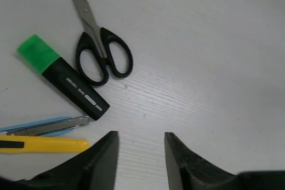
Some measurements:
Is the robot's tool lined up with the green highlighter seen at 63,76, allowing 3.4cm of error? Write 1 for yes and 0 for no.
0
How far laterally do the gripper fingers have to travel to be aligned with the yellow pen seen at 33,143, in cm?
left 10.5cm
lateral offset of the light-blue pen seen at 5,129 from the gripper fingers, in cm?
left 13.4cm
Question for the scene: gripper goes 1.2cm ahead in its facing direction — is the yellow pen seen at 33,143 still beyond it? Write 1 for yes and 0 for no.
1
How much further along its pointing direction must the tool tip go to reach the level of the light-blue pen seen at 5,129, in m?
~0.036m
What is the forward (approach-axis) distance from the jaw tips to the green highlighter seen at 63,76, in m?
~0.082m
